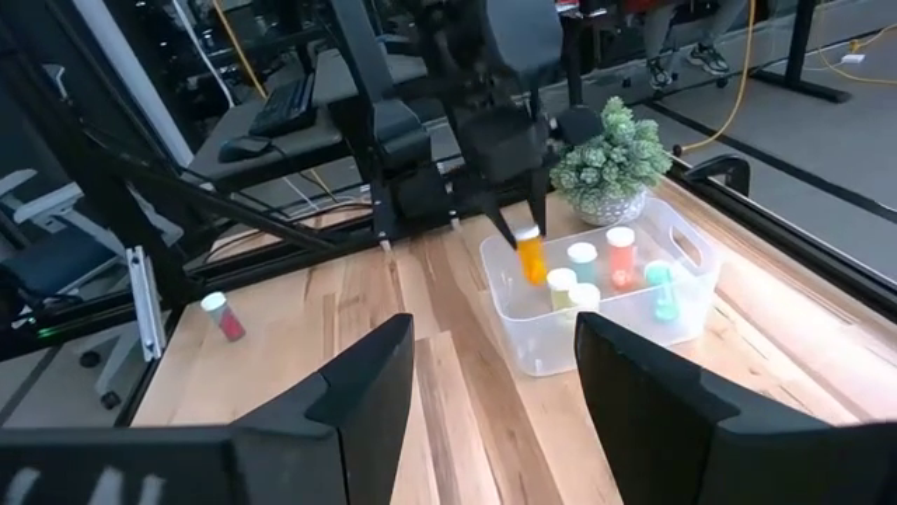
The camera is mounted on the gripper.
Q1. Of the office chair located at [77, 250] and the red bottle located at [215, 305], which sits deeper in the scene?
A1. The office chair, I'd say.

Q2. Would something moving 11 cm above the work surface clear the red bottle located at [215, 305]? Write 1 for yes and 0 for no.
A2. 1

